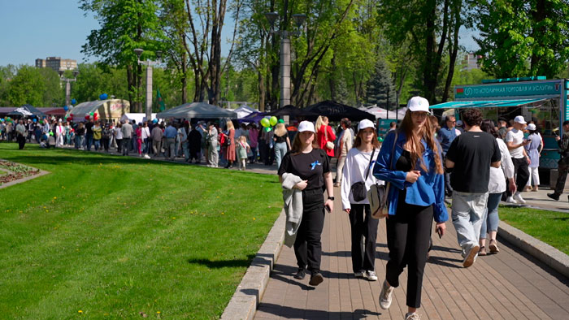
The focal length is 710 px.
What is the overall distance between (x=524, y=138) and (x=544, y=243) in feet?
35.0

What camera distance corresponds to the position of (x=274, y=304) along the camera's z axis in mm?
6727

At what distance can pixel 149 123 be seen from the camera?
3581 centimetres

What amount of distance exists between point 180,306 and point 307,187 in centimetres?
211

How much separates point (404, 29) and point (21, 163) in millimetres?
19435

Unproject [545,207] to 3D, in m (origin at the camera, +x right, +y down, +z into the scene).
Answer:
(5.31, 0.97, 14.42)

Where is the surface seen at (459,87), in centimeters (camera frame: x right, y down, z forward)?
(634, -263, 2572)

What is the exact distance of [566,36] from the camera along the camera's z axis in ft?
100

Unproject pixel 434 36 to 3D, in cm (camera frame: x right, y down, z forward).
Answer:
(754, -619, 3572)

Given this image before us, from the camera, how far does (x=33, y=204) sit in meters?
14.5

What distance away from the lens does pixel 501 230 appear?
11.0m

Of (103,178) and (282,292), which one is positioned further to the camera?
(103,178)

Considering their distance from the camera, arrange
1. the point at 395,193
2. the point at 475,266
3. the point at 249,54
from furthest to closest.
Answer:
the point at 249,54 > the point at 475,266 > the point at 395,193

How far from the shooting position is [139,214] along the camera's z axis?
512 inches

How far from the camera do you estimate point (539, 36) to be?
3033 centimetres

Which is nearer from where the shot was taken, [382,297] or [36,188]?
[382,297]

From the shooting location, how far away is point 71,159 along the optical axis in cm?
2994

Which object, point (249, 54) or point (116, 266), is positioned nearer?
point (116, 266)

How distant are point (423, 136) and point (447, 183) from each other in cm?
1068

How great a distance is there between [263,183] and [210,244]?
10.7 metres

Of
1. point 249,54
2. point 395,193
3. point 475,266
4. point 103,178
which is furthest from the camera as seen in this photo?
point 249,54

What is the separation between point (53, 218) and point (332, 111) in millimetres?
18260

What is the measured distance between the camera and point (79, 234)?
10820 mm
